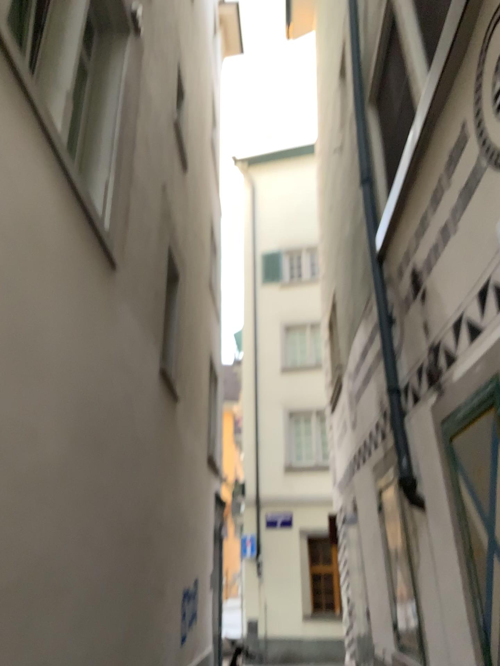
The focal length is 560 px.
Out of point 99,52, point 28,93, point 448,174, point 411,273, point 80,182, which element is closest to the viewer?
point 28,93

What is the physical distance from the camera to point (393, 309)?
4379mm

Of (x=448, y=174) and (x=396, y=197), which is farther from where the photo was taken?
(x=396, y=197)

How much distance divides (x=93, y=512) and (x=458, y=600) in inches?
86.3

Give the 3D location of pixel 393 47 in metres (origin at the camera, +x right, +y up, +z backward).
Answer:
(1.09, 2.19, -4.33)

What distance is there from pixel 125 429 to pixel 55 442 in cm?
134

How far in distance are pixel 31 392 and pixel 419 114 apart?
8.80ft

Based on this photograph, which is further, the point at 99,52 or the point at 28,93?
the point at 99,52

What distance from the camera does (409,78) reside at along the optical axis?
4094 mm

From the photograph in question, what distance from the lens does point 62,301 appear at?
2777 millimetres

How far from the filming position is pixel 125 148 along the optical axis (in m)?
4.28

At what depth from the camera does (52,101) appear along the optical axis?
2.99m

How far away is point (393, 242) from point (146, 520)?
297 centimetres

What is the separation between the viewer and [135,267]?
176 inches

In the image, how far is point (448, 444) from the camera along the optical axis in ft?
10.8

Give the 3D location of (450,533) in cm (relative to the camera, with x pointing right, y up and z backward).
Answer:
(120, -122, -340)

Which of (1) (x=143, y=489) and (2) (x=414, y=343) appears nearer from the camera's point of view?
(2) (x=414, y=343)

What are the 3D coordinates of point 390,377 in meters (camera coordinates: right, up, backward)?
(1.10, -0.36, -4.45)

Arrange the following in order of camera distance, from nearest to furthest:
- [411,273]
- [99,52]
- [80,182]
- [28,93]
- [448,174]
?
[28,93] < [448,174] < [80,182] < [411,273] < [99,52]

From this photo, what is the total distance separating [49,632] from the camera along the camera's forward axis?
8.24 ft

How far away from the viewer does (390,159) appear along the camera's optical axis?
4.46m

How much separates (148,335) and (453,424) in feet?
8.81

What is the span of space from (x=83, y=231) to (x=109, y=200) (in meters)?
0.73
